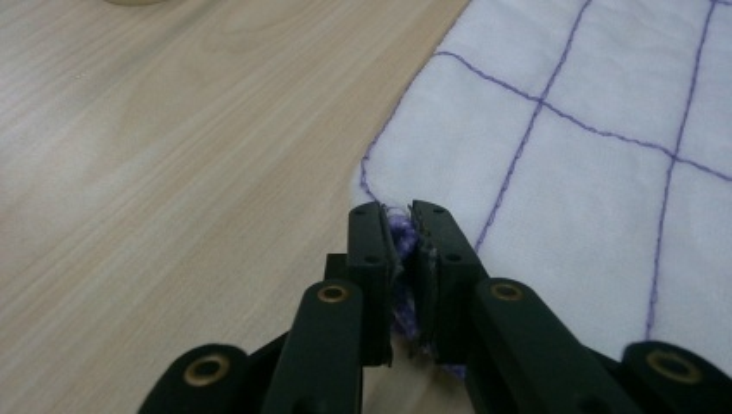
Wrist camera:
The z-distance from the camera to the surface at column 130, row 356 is 4.1 inches.
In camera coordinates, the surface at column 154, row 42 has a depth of 6.7 inches.
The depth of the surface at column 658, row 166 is 5.1 inches.
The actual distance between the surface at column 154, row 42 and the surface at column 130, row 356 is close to 5.4 inches.
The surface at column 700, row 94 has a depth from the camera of 5.7 inches.
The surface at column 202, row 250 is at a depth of 4.7 inches.
